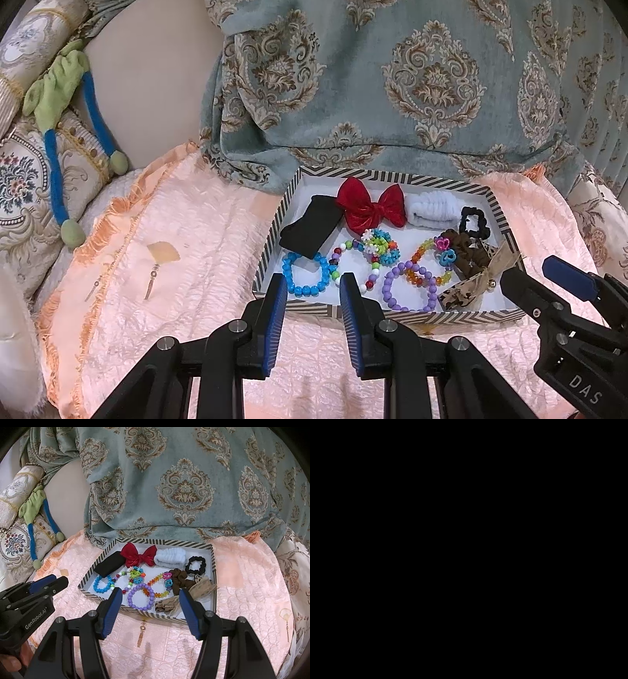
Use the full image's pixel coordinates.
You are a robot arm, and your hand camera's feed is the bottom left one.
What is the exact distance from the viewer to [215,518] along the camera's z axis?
36.4 centimetres

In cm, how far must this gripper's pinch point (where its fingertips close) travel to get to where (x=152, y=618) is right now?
13.0

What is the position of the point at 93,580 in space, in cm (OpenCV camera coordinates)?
(-16.7, 6.2, 32.5)

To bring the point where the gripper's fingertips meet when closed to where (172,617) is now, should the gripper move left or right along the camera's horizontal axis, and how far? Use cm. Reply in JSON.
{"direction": "right", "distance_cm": 3.8}

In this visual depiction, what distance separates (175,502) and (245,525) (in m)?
0.299

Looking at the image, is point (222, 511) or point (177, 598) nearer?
point (177, 598)

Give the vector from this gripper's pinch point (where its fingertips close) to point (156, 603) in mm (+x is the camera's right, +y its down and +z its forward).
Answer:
(15, 57, 111)

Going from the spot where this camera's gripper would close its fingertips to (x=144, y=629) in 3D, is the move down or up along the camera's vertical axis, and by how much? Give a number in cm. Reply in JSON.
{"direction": "down", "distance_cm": 10.5}

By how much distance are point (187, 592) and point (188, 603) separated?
0.053 feet

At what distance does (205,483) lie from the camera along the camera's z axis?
0.324m

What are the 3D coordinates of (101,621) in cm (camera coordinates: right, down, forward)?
(-3.3, 4.2, 6.9)

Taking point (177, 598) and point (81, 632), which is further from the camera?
point (177, 598)

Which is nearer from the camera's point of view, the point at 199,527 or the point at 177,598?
the point at 177,598

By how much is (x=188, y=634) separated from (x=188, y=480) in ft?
1.503

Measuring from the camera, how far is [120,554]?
339mm

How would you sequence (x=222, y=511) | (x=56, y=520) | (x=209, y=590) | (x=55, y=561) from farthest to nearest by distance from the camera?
(x=56, y=520)
(x=55, y=561)
(x=222, y=511)
(x=209, y=590)

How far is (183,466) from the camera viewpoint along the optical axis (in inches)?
12.81

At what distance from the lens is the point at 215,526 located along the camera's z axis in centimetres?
37.5

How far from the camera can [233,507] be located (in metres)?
0.320

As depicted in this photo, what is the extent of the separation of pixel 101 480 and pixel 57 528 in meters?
0.560

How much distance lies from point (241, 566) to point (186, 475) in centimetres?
35.9

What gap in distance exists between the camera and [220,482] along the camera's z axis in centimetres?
28.8

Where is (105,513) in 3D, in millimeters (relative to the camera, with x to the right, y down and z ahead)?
(-185, -194, 448)

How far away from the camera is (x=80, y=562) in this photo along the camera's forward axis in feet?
1.358

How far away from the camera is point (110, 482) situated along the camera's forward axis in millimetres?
403

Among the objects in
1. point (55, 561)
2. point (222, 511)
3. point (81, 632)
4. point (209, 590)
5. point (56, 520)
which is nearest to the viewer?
point (81, 632)

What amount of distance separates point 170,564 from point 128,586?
0.400 ft
